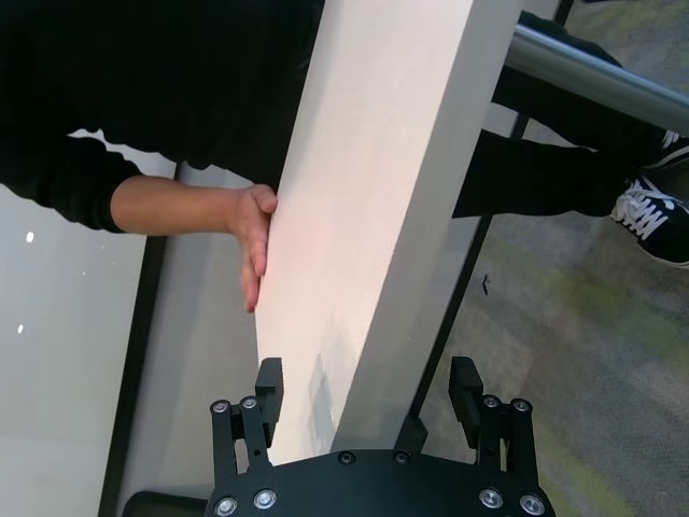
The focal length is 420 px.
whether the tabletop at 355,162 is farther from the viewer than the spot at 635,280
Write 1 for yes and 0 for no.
0
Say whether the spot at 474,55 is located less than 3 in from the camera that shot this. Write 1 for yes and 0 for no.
0
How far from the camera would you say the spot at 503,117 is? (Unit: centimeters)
Maybe 140.5 cm.
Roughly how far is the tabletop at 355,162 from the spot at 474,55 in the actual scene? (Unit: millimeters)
Roughly 86 mm in a straight line.
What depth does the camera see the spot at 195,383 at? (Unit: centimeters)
Somewhere near 139.7 cm.
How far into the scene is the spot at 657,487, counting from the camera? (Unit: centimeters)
Somewhere near 76.6 cm.
